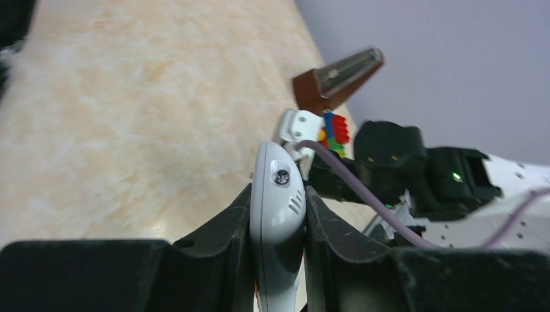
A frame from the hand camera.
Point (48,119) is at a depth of 0.316 metres.
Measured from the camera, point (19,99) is 0.305 metres away.
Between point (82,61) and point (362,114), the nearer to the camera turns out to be point (82,61).
